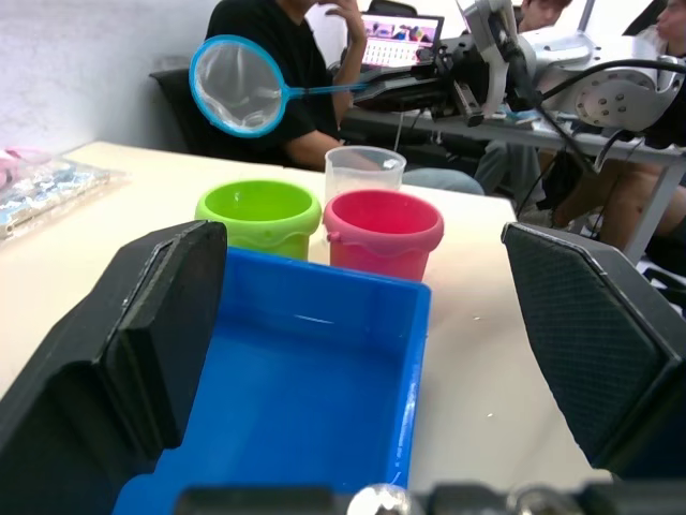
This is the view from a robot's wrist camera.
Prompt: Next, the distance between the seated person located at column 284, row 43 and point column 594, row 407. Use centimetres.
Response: Just about 110.3 centimetres.

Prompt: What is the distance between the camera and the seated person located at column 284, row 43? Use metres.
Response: Estimated at 1.016 metres.

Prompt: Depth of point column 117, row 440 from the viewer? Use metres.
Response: About 0.062 metres.

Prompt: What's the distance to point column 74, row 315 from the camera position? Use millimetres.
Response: It's roughly 59 millimetres from the lens.

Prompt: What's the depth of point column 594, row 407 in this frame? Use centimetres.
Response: Depth: 6.8 centimetres.

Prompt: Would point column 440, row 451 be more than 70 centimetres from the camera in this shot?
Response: no

